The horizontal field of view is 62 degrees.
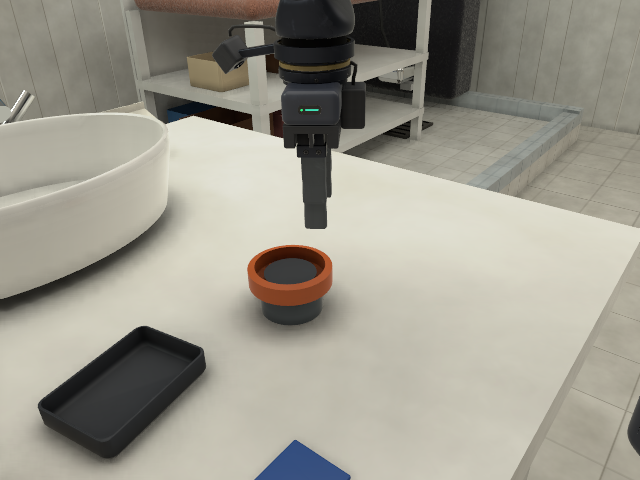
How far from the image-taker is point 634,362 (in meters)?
1.730

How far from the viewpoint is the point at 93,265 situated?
2.349 feet

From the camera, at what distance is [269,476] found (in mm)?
424

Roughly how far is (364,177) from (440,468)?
0.610 m

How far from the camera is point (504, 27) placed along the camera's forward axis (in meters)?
3.956

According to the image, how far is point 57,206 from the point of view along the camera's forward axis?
1.995 ft

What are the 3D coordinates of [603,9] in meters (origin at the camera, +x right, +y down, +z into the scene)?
(1.879, -1.527, 3.523)

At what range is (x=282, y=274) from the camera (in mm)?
600

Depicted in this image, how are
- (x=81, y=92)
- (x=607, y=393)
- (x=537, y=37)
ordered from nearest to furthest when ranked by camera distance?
1. (x=607, y=393)
2. (x=81, y=92)
3. (x=537, y=37)

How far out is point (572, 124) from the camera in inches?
133.42

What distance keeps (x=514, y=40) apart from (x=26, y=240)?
4070 millimetres

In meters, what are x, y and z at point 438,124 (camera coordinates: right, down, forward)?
(0.799, -0.778, 3.583)

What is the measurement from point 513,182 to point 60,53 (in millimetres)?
2442

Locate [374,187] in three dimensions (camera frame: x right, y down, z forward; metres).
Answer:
(0.095, -0.091, 0.924)

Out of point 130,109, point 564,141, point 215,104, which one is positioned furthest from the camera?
point 564,141

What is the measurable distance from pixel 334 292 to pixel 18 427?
352 mm

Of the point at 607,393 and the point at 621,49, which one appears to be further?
the point at 621,49

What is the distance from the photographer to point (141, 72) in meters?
2.557

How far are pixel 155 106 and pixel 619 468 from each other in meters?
2.419

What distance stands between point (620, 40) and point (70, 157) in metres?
3.767

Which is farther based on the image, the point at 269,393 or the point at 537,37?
the point at 537,37

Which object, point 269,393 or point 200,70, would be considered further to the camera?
point 200,70

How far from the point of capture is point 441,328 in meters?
0.587
